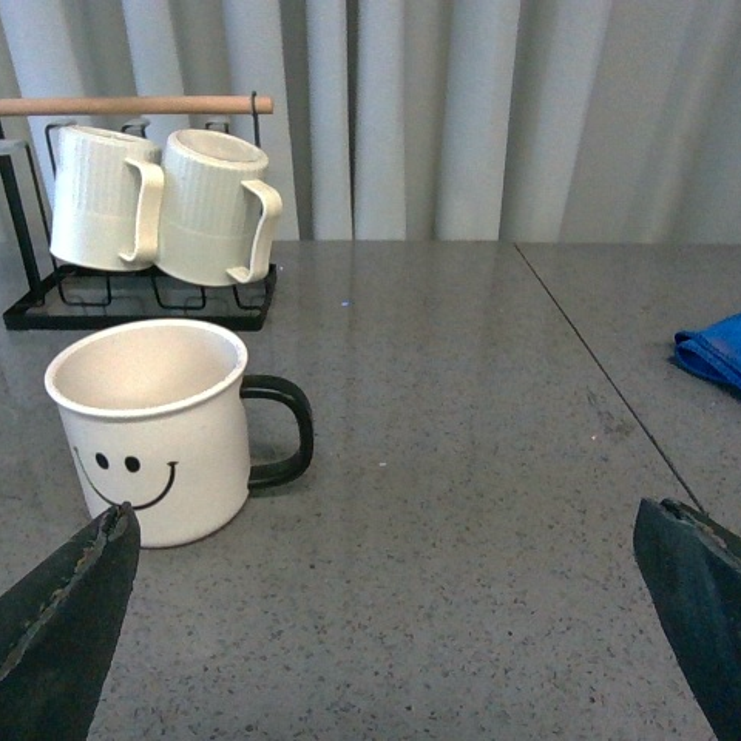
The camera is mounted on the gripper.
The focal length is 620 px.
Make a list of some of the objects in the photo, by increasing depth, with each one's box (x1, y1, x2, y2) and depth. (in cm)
- white mug: [45, 320, 313, 548], 26.5 cm
- white mug: [134, 130, 283, 287], 45.3 cm
- white mug: [49, 125, 164, 272], 46.3 cm

